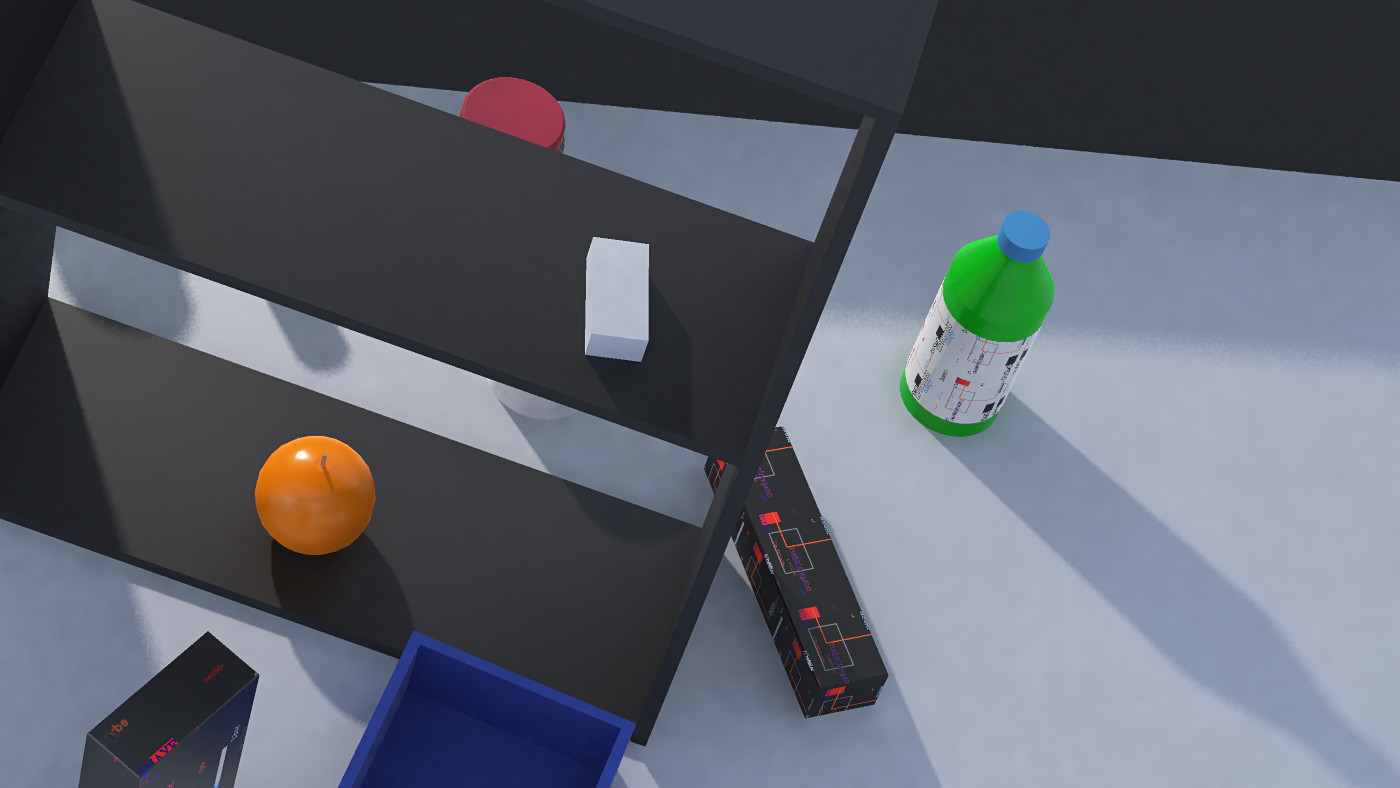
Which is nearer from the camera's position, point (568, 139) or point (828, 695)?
point (828, 695)

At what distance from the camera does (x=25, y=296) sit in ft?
7.014

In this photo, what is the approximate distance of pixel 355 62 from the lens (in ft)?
8.250

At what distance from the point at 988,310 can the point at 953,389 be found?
79 mm

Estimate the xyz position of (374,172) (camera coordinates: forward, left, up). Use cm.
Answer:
(195.3, 17.6, 12.0)

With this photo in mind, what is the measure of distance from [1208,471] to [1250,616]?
0.111m

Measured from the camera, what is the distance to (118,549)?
211.8 centimetres

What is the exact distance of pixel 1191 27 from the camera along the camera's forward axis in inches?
99.91

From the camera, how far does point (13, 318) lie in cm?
212.4

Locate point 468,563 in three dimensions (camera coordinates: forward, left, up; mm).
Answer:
(2165, 139, -102)

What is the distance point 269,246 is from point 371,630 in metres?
0.308

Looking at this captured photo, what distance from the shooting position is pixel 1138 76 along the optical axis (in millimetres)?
2578

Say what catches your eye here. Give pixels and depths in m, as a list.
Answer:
- block [617,299]: 1.914 m

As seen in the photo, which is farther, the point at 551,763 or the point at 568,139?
the point at 568,139

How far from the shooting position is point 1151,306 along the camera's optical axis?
241.6 centimetres

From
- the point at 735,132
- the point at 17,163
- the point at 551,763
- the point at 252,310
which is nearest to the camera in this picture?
the point at 17,163

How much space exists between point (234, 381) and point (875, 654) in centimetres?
42.5

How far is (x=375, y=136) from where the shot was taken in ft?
6.456
